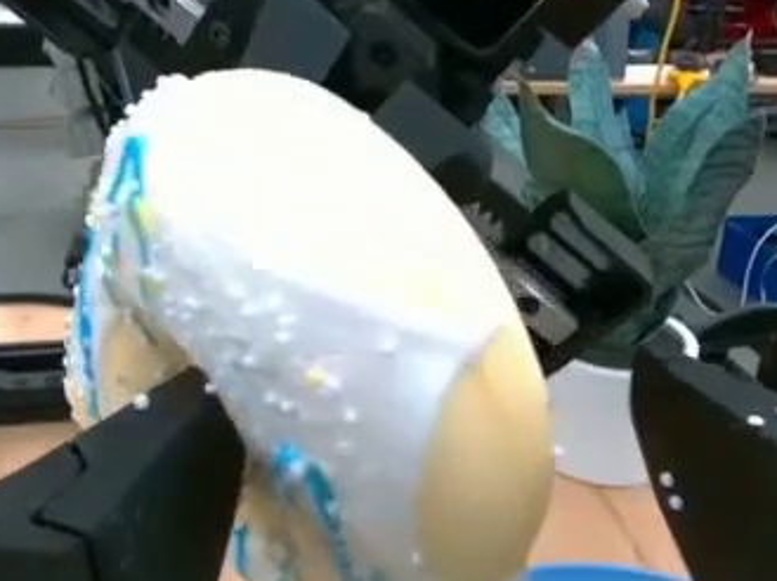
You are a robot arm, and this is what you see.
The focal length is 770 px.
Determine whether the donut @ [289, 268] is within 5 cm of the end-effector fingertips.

Yes.

